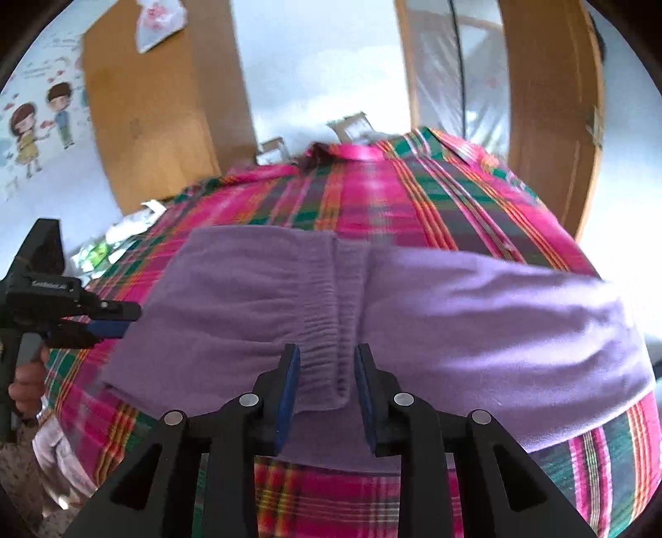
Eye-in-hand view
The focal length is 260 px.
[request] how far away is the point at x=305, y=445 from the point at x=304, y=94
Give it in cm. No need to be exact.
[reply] 162
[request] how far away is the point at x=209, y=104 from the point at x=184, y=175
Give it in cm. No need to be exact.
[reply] 36
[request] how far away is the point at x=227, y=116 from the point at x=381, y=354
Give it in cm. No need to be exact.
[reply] 138
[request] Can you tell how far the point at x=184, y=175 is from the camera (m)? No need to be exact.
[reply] 1.01
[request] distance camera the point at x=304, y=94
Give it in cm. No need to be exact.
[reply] 119
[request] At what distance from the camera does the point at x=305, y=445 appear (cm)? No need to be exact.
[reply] 11
